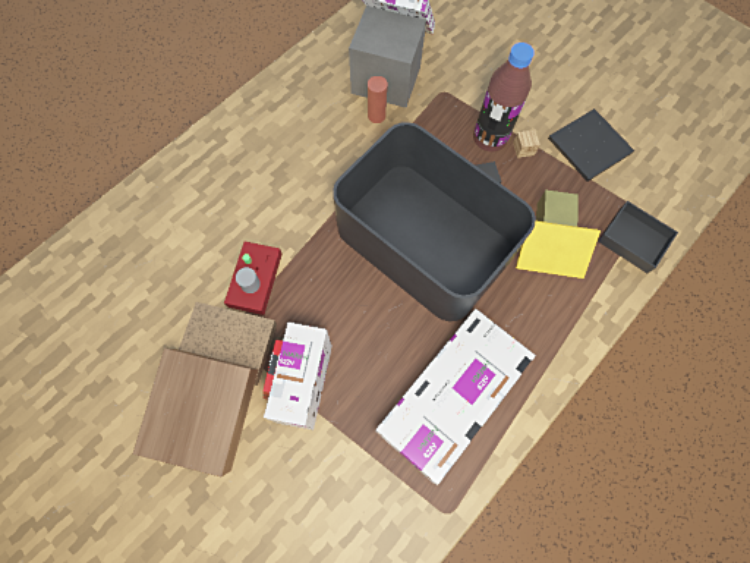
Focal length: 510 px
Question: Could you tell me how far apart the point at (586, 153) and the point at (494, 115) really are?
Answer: about 185 millimetres

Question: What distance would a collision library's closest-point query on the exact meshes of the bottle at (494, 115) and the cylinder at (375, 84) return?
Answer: about 148 millimetres

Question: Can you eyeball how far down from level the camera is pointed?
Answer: about 71°

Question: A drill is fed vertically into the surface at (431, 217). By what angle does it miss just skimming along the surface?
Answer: about 90°

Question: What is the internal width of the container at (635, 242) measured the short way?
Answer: about 68 millimetres

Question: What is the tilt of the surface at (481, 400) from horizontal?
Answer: about 0°

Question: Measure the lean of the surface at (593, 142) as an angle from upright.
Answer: about 90°

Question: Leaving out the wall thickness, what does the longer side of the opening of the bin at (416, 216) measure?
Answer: about 235 millimetres

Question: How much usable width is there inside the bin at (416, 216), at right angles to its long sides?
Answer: about 161 millimetres

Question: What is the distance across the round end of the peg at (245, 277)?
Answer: about 28 millimetres

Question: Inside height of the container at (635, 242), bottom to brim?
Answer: about 22 millimetres

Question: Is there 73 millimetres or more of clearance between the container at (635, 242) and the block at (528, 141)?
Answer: yep

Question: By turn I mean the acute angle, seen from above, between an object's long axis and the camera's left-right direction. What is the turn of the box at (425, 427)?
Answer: about 49°

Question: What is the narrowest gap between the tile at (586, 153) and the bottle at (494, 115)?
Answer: about 65 millimetres

